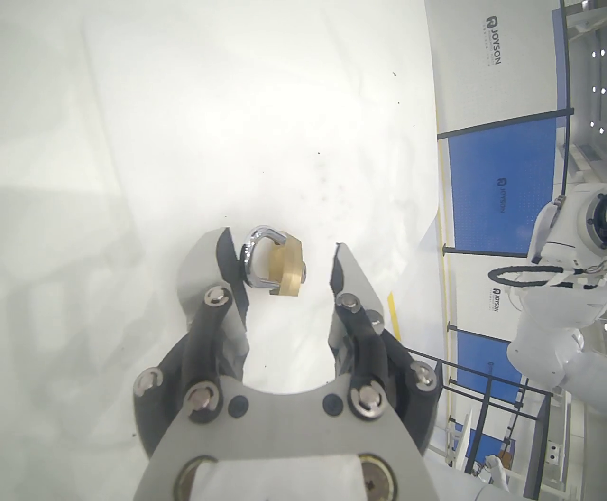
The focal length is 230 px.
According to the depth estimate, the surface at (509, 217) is 253.5 centimeters from the camera.
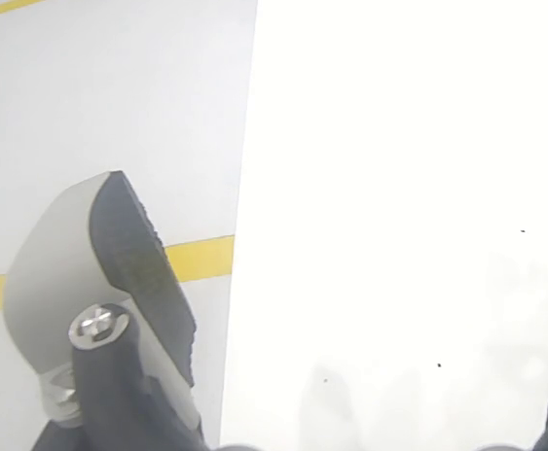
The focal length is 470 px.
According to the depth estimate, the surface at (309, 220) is 26.8 centimeters from the camera.
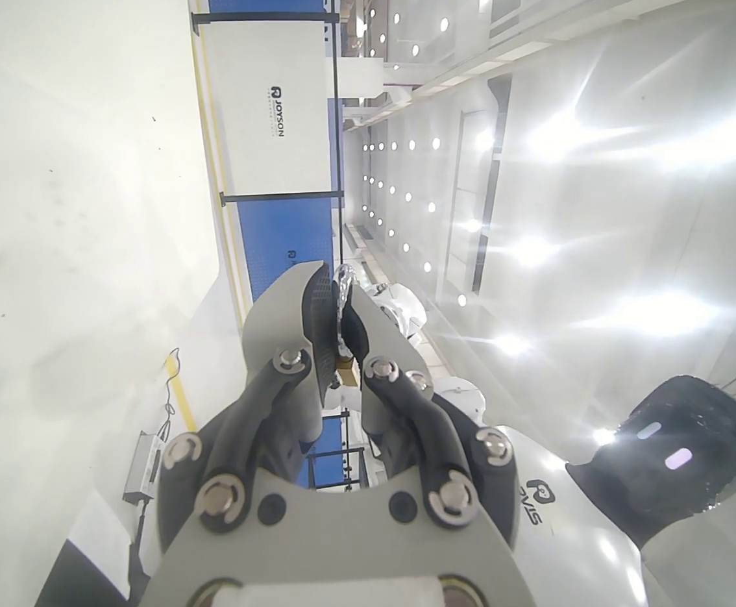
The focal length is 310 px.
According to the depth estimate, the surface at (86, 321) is 25.6 centimeters from the camera.
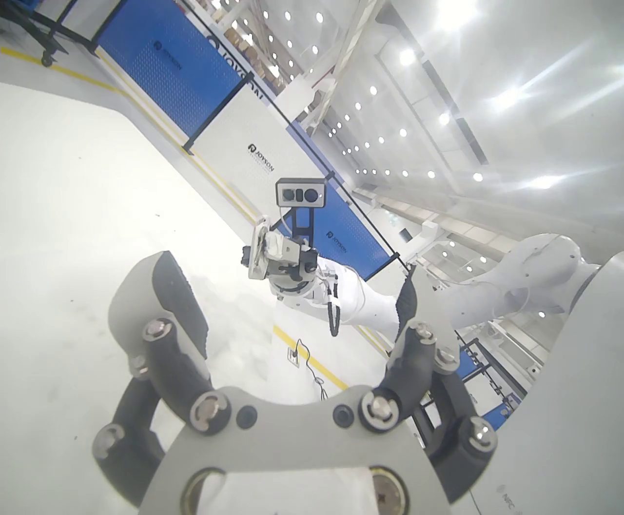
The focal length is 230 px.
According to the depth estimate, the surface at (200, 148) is 289.3 centimeters from the camera.
